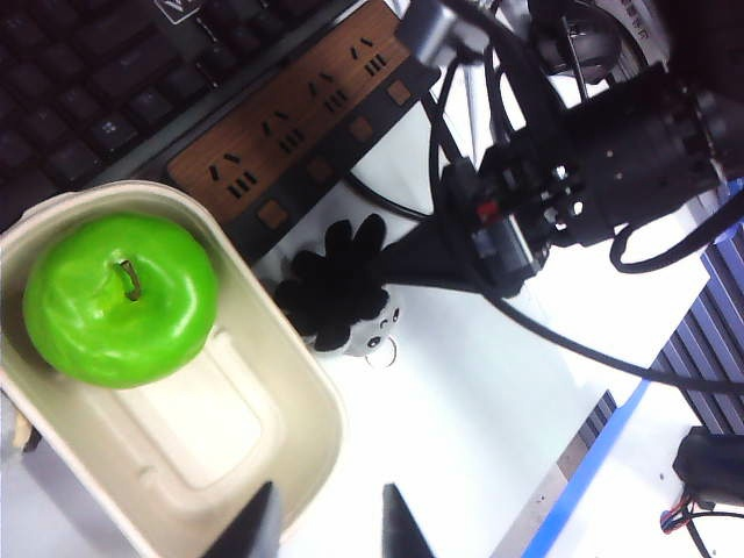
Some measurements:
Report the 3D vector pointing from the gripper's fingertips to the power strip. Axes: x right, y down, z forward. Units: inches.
(-2.1, -4.3, 8.2)
